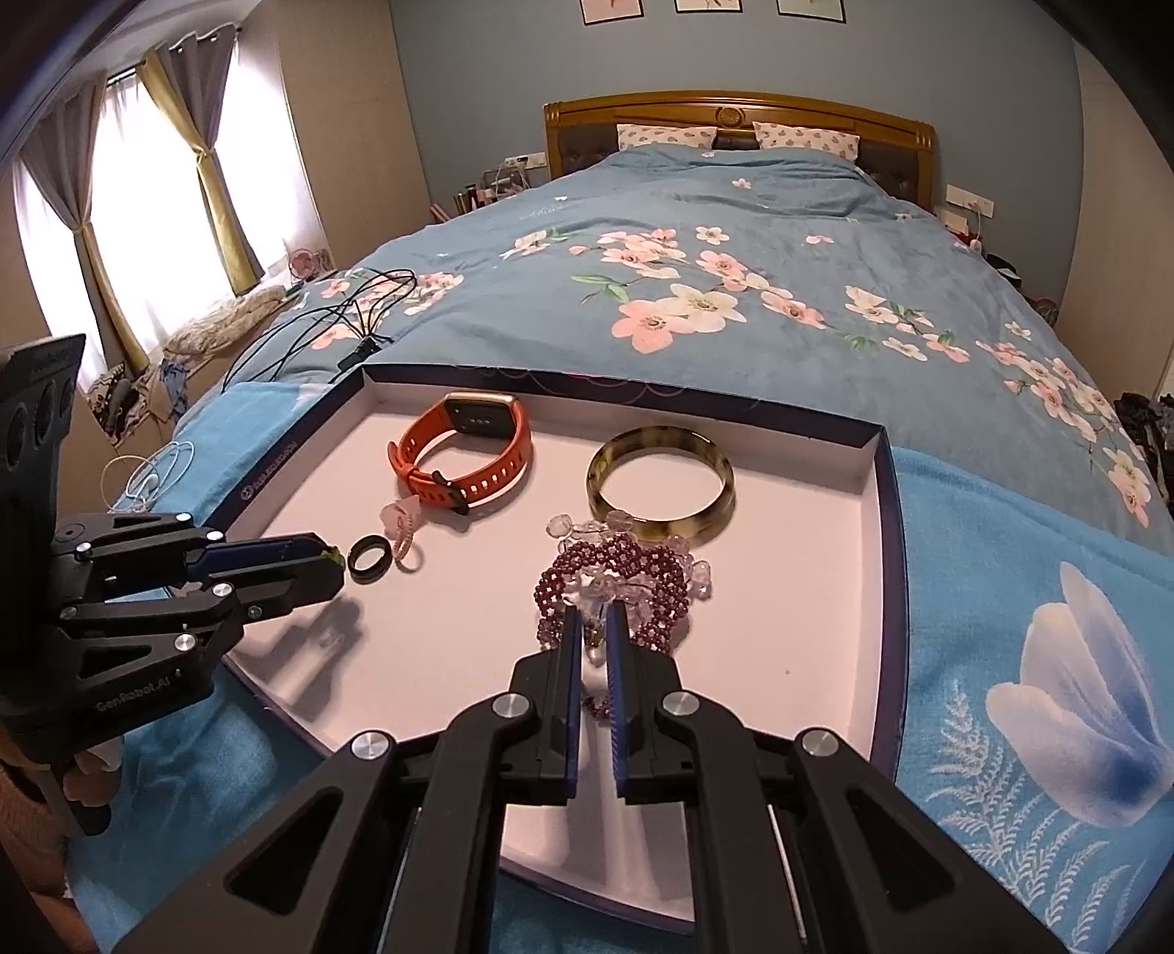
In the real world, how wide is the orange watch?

6.5 cm

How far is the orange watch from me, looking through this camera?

21.9 cm

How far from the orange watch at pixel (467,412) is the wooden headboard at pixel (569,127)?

224.9 cm

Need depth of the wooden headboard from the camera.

159.0 cm

